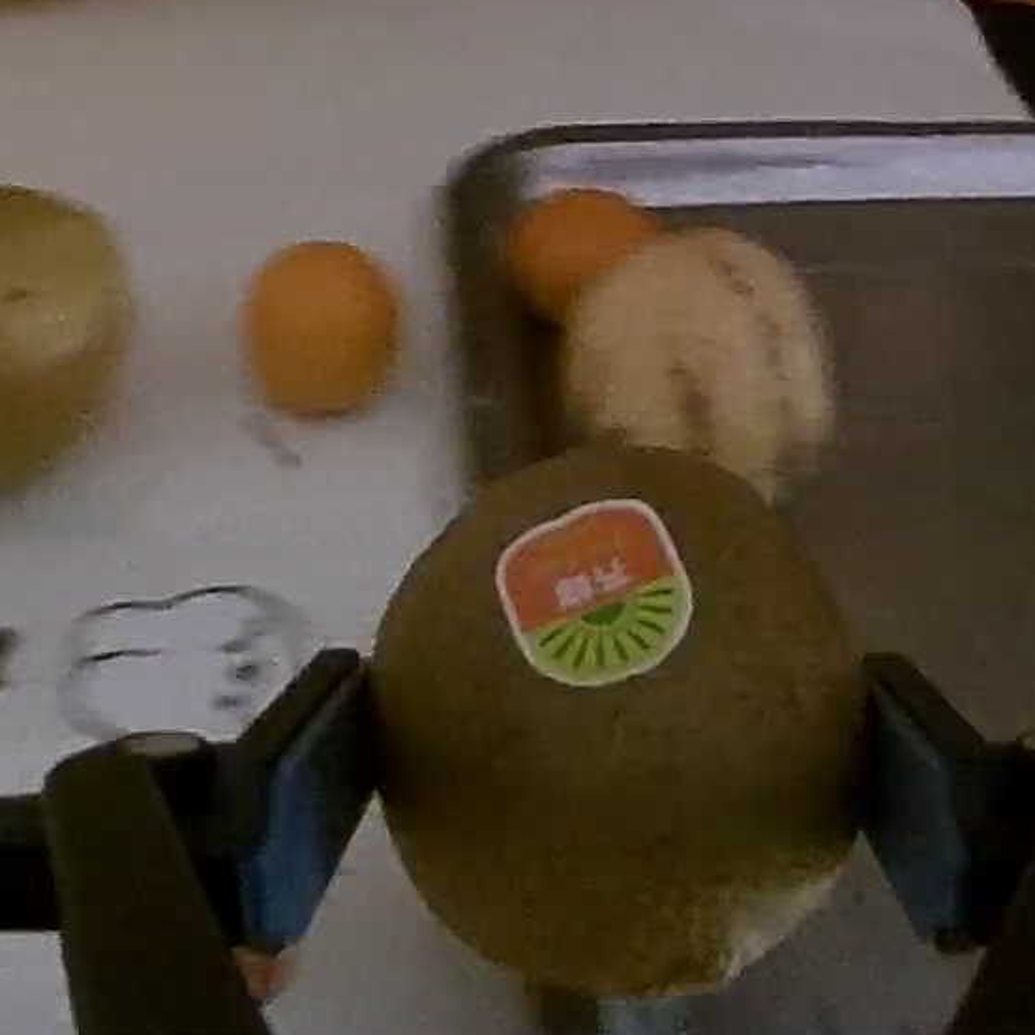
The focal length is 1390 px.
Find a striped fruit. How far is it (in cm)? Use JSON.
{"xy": [694, 344], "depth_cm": 24.4}
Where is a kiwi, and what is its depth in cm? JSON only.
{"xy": [621, 794], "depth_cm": 12.7}
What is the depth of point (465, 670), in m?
0.14
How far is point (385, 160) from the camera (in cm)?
37.1
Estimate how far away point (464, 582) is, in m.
0.14
